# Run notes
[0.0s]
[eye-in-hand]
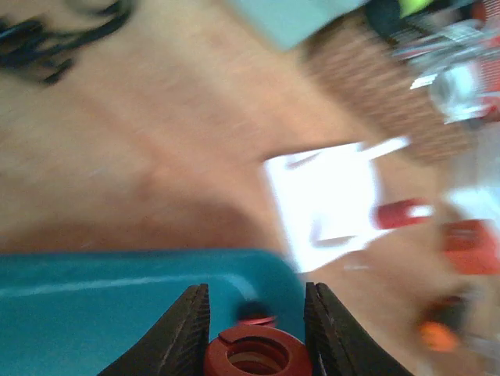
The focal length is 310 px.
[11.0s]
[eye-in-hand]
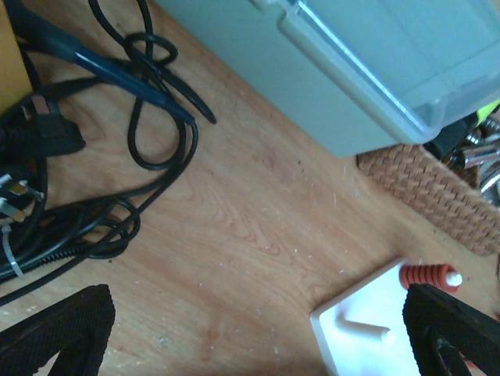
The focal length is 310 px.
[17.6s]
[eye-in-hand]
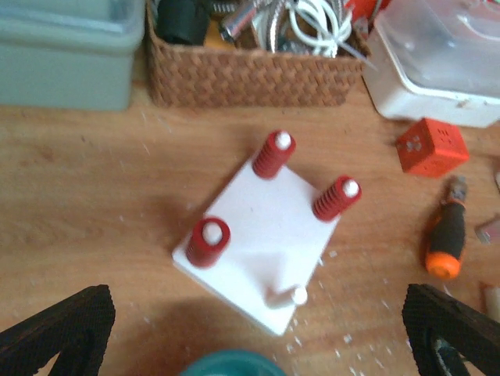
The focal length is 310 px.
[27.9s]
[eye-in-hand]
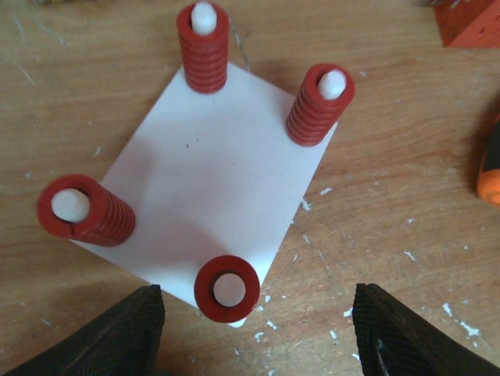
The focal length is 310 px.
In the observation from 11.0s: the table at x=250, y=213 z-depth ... 295 millimetres
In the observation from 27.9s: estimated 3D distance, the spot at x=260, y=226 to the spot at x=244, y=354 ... 81 millimetres
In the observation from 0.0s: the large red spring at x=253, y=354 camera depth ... 90 millimetres
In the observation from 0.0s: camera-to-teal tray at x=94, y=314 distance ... 211 millimetres
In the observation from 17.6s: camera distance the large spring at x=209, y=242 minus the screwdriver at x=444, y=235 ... -130 millimetres
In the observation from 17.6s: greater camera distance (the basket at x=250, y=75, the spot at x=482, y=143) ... the spot at x=482, y=143
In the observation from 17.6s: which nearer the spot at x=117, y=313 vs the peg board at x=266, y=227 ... the spot at x=117, y=313
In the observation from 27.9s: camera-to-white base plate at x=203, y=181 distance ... 201 millimetres
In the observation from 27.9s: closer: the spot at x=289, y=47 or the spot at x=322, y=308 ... the spot at x=322, y=308
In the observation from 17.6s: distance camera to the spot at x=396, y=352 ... 307 millimetres
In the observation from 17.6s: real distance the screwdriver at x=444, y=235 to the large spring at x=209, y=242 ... 291 millimetres
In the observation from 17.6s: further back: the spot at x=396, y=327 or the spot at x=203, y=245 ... the spot at x=396, y=327
